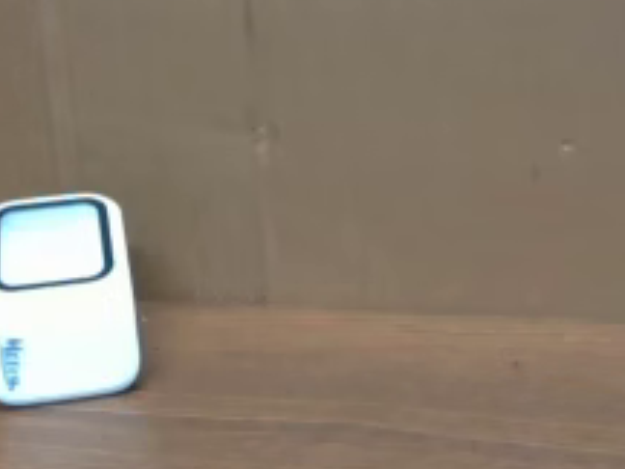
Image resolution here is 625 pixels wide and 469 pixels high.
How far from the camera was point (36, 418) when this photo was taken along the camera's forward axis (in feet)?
1.69

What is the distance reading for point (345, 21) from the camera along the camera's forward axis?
1.926 feet

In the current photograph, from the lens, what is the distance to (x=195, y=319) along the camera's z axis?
63.8 cm

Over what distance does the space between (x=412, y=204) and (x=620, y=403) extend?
0.605ft

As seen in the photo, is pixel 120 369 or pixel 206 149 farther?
pixel 206 149

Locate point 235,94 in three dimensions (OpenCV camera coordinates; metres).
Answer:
(-0.050, -0.089, 0.618)

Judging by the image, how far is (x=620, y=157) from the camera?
576mm

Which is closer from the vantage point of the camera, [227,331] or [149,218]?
[227,331]

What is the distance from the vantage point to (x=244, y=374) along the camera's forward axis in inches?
21.98

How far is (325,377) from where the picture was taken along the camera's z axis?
0.55 meters

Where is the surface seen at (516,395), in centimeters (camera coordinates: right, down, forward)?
(11.4, 9.0, 52.3)

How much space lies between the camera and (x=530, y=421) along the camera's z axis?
495mm

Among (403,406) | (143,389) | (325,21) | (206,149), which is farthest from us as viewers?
(206,149)

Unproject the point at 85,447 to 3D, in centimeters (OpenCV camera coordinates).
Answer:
(-12.0, 11.2, 48.4)

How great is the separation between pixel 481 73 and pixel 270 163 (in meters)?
0.15

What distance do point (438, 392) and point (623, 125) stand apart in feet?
0.64

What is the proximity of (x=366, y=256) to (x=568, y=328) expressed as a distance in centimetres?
13.9

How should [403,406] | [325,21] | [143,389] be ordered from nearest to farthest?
[403,406], [143,389], [325,21]

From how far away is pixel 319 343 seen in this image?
595mm

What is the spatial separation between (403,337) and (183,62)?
0.23 meters

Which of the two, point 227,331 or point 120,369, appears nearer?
point 120,369

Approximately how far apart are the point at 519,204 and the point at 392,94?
0.345 ft

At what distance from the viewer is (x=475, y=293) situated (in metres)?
0.62
